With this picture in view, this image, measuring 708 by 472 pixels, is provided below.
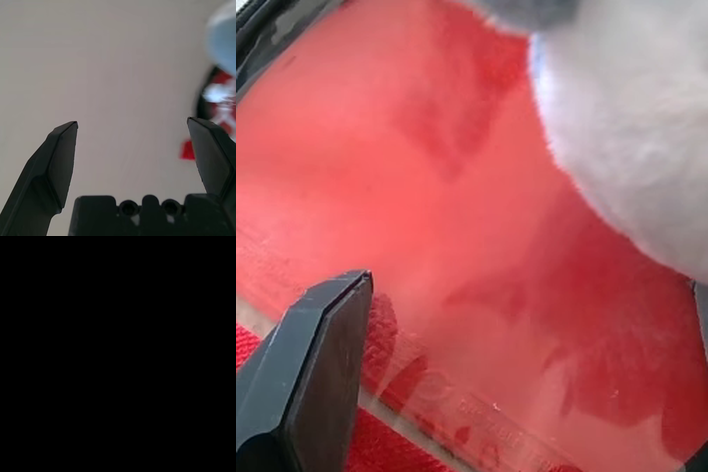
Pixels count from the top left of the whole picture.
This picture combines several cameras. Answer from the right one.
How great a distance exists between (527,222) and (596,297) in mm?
24

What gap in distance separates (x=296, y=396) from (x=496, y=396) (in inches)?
2.05

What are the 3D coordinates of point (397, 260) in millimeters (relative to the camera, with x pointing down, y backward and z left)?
(6, -133, 18)

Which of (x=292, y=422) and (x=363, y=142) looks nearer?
(x=292, y=422)

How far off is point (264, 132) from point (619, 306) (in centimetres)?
10.0

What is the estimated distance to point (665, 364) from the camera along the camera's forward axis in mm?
118

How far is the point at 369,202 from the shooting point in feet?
0.45

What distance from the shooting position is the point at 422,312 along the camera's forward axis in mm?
127

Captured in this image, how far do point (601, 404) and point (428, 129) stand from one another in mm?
78

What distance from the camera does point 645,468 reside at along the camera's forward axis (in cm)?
11.2

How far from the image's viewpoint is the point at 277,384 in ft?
0.26

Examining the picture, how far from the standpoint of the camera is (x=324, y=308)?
95 millimetres

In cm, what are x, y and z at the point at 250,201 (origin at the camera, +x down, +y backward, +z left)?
(-0.9, -14.1, 5.6)

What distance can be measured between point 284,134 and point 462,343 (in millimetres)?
72

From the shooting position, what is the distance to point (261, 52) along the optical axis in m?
0.15

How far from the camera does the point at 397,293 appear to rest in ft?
0.42

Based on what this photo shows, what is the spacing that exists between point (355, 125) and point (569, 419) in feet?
0.29

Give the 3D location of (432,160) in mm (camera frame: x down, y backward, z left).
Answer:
(-19, -139, 10)

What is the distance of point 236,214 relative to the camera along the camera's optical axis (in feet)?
0.46

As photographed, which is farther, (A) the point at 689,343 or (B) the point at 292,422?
(A) the point at 689,343
